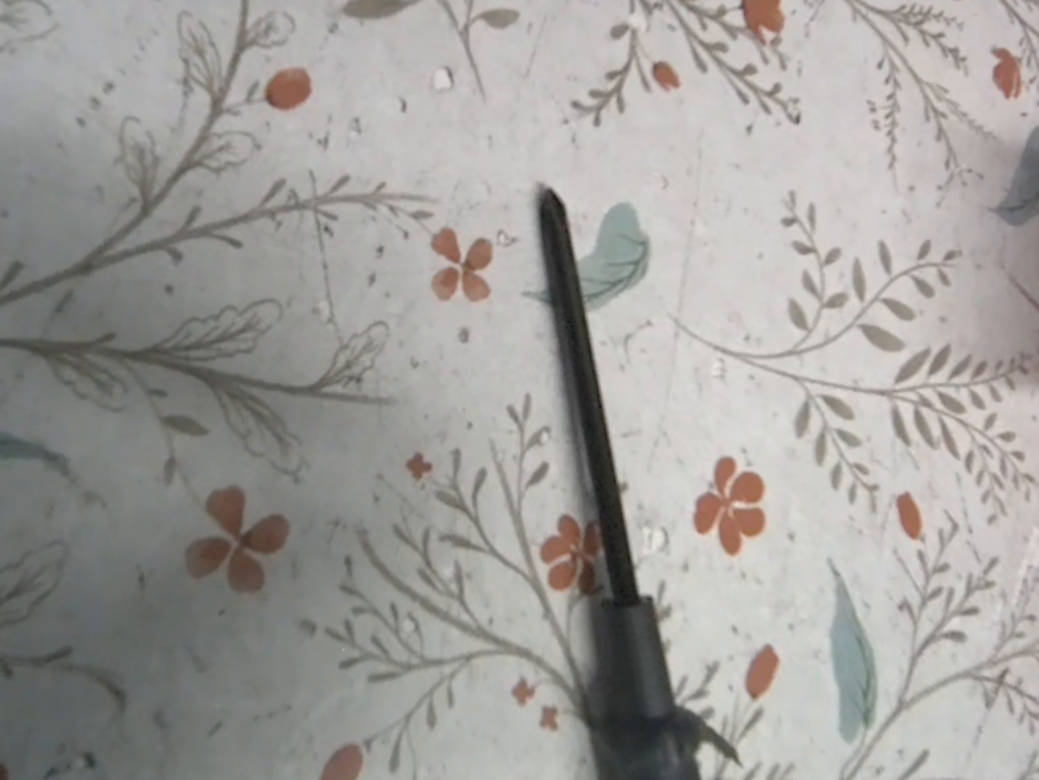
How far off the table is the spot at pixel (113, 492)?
0.000m

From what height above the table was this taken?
0.131m

